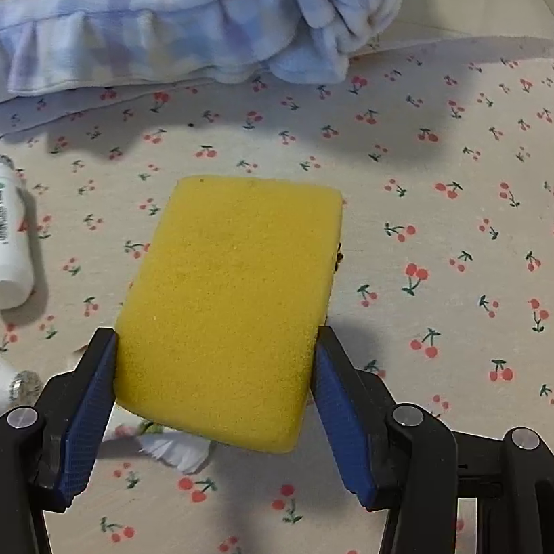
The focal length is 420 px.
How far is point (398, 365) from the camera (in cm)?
17.6
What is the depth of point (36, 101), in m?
0.33
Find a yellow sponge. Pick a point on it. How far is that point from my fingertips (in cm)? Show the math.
Where the fingertips would meet: at (219, 346), depth ≈ 12.9 cm
Yellow sponge: at (233, 310), depth ≈ 11.6 cm
Forward = object depth - fingertip depth = 11.6 - 12.9 = -1.3 cm
Right of the fingertips ≈ 0.4 cm
Down from the fingertips ≈ -1.4 cm
Total distance = √(forward² + right² + down²) = √((-1.3)² + 0.4² + (-1.4)²) = 2.0 cm
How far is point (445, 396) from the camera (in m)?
0.16
